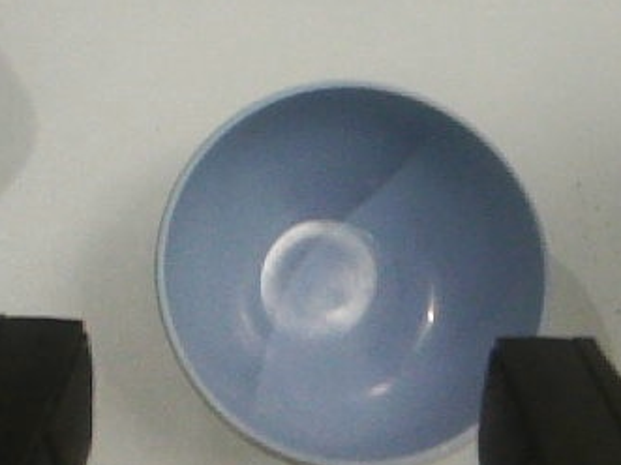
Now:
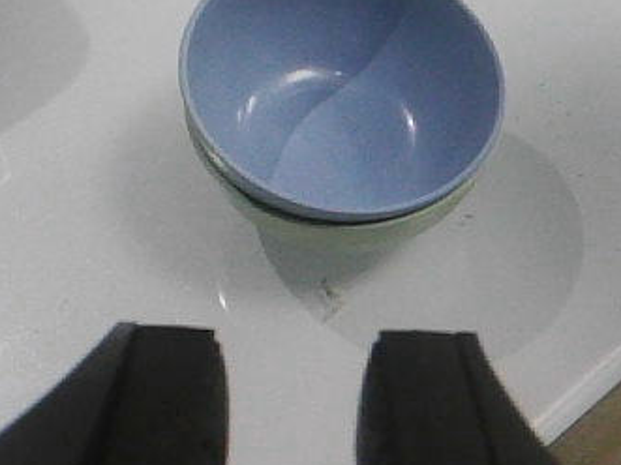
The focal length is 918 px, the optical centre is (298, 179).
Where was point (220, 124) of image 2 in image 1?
[203, 299]
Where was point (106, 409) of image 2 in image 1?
on the gripper
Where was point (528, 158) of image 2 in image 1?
[559, 288]
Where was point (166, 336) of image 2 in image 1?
on the gripper
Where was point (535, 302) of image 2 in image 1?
out of view
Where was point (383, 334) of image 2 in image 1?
on the gripper
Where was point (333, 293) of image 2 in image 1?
out of view
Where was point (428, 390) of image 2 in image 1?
on the gripper
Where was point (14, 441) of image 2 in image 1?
on the gripper
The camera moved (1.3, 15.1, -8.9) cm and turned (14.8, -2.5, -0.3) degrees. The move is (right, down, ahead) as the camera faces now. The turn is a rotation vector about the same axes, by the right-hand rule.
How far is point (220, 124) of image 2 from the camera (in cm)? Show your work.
In image 1: (203, 299)
Lens distortion: small
Corrected for the turn = (203, 299) rotated by (-14.8, 2.5, 0.3) degrees = (237, 553)
Parallax in y = 553 − 124 = 429 px
Pixels from centre = 553 − 179 = 374 px
Depth = (focal length × move down − pixels from centre × move ahead) ÷ parallax = (918 × 15.1 − 374 × (-8.9)) ÷ 429 = (13861.8 − (-3328.6)) ÷ 429 = 17190.4 ÷ 429 = 40.1 cm
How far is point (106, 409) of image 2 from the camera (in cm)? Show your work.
In image 1: it moves with the camera, so can't triangulate
Depth by eye ≈ 9.4 cm
